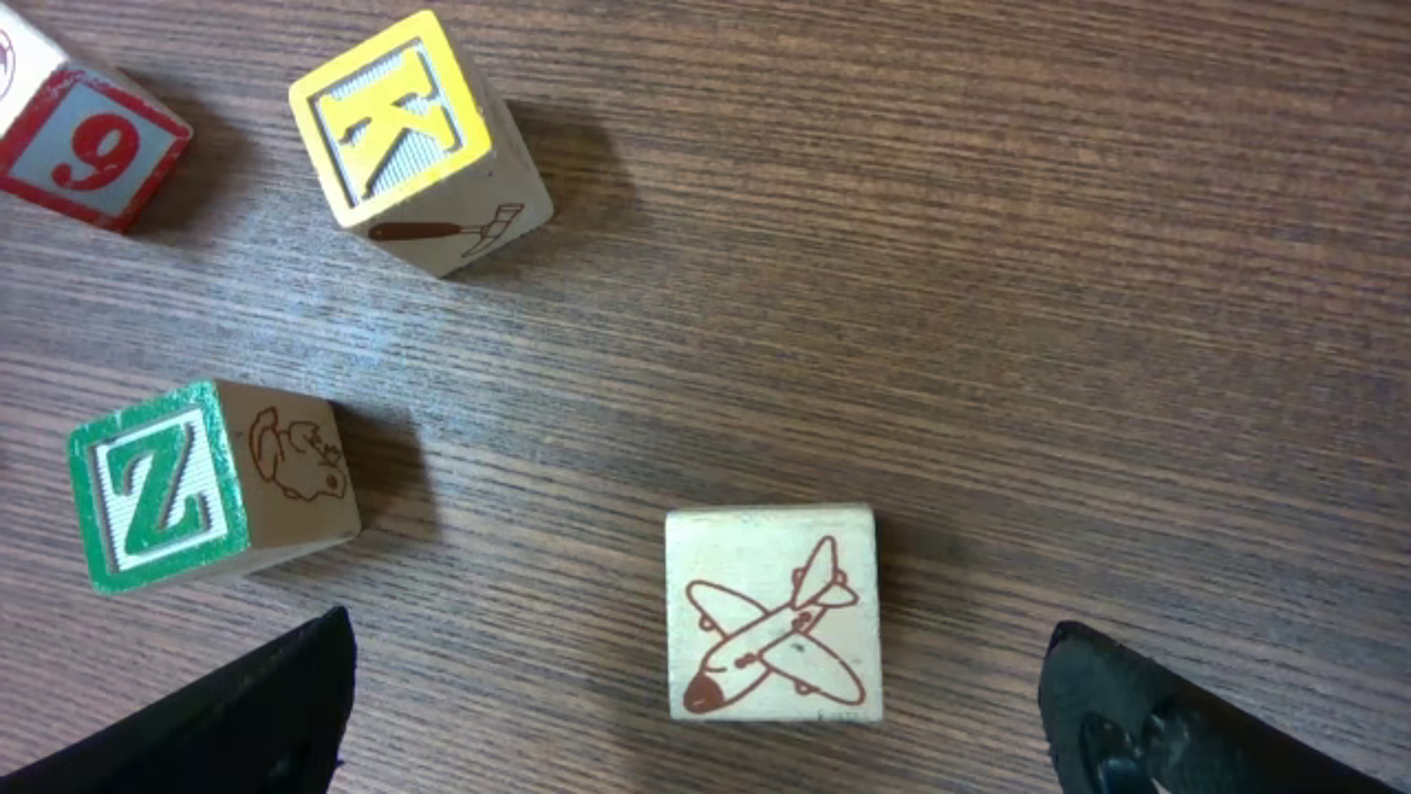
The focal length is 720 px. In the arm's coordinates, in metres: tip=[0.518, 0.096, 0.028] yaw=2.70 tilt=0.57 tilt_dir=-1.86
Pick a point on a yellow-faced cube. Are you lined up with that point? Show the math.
Yellow-faced cube: pixel (428, 175)
Going straight down, the gripper lands at: (702, 647)
Error right in the image ≈ -0.044 m
Error up in the image ≈ 0.073 m
Image right, in the arm's axes = (cos(yaw), sin(yaw)) = (cos(2.70), sin(2.70)) = (-0.904, 0.427)
Image up, in the arm's axes = (-sin(yaw), cos(yaw)) = (-0.427, -0.904)
Move = error right × image right + error up × image up = -0.044 × (-0.904, 0.427) + 0.073 × (-0.427, -0.904) = (0.009, -0.085) m
New position = tip + move = (0.518, 0.096) + (0.009, -0.085) = (0.527, 0.011) m
Length of the move = √(0.009² + (-0.085)²) = 0.085 m
Lined up (within 0.02 m)? 0.085 ≥ 0.02, so no
